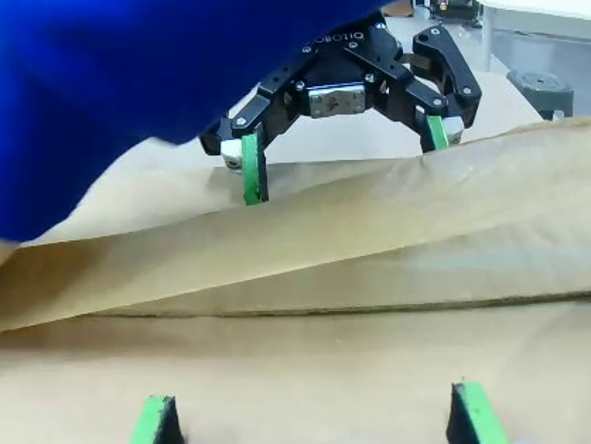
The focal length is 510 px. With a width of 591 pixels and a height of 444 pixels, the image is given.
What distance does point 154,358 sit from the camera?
18.3 cm

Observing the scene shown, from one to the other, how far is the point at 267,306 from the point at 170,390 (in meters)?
0.053

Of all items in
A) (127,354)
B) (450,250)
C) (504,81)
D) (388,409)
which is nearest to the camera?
(388,409)

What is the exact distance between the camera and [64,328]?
201mm

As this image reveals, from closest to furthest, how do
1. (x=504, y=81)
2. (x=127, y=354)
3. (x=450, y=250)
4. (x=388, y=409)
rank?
(x=388, y=409)
(x=127, y=354)
(x=450, y=250)
(x=504, y=81)

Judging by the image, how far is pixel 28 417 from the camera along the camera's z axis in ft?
0.521

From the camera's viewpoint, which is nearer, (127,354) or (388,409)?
(388,409)

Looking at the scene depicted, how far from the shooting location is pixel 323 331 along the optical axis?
0.189 meters

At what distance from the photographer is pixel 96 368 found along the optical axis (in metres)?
0.179

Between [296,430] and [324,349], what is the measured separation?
0.035 metres

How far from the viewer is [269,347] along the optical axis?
0.184 m

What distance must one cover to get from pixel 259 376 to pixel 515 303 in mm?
108

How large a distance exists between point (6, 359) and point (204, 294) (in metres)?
0.090

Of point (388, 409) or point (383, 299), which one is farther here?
point (383, 299)

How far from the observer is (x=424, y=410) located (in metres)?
0.156

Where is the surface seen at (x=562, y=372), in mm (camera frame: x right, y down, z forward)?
(98, 54, 165)

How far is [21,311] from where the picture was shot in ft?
0.655

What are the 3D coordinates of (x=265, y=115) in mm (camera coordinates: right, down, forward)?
(-17, -60, 284)

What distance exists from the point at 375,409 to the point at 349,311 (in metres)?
0.048

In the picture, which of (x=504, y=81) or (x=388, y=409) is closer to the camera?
(x=388, y=409)

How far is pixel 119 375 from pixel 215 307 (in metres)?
0.048

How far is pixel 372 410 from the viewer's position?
6.19 inches

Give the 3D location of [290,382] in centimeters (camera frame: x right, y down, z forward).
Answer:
(-0.2, 5.5, 17.0)
